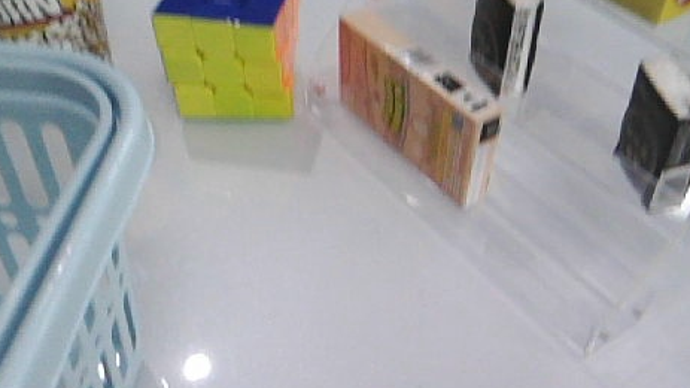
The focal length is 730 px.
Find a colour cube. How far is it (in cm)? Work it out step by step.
Position in the image: (224, 17)
Opposite edges: (156, 38), (296, 43)
Size in the image = sqrt((296 - 156)^2 + (43 - 38)^2) = 140 px
True size: about 10.4 cm
Distance from the camera = focal length * true size / size in the image = 730 * 10.4 / 140 = 54.2 cm
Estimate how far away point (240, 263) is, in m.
0.489
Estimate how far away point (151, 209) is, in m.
0.516
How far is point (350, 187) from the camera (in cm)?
54.3
